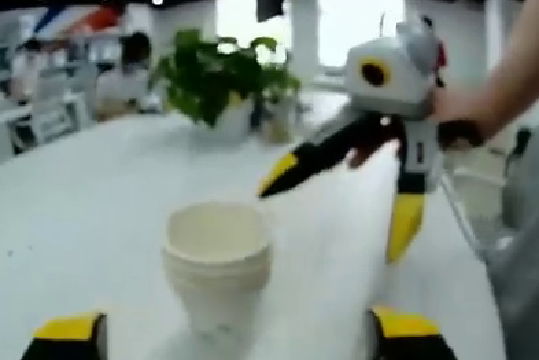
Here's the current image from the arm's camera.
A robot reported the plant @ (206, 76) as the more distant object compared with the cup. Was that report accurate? yes
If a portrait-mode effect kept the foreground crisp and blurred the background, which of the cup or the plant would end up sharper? the cup
